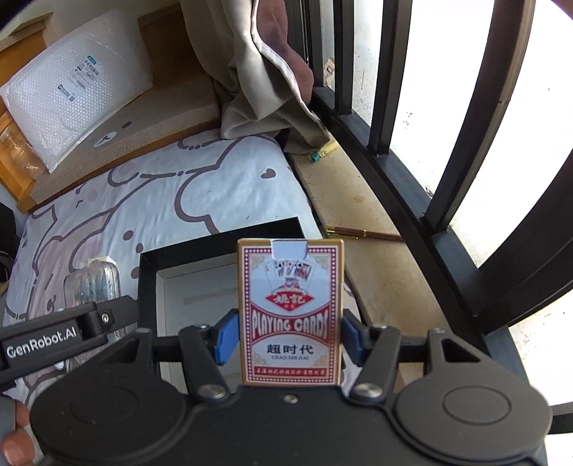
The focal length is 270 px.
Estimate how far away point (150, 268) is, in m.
0.302
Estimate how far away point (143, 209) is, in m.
0.416
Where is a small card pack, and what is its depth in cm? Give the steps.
Pixel: (289, 280)
Edge pixels: (239, 312), (341, 312)
Span in the image = 341 - 239 = 102 px
Physical span ≈ 5.1 cm
Depth = focal length × physical span / span in the image = 270 × 5.1 / 102 = 13.5 cm
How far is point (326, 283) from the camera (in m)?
0.129
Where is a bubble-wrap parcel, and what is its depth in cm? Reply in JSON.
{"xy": [96, 68], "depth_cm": 43.4}
